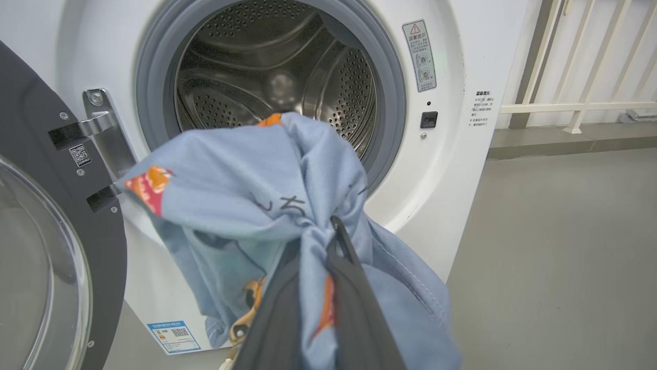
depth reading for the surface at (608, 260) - 67 centimeters
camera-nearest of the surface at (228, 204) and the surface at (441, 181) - the surface at (228, 204)
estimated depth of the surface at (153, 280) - 38 centimeters
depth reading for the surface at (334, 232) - 8 centimeters
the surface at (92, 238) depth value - 25 centimeters
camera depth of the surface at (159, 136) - 29 centimeters
